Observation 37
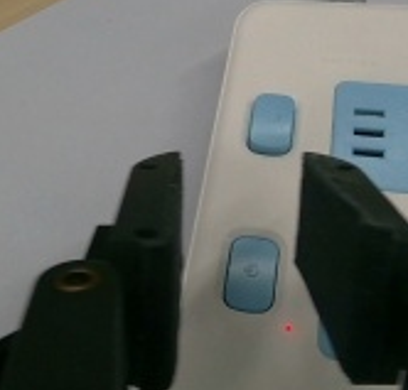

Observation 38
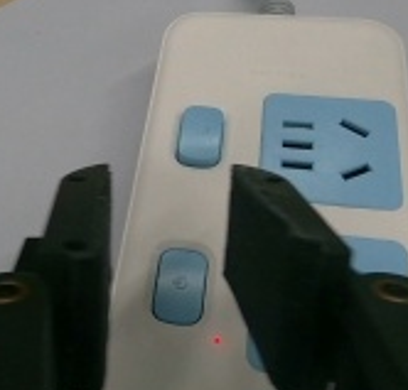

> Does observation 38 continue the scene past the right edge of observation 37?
yes
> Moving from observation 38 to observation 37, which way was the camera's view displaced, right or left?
left
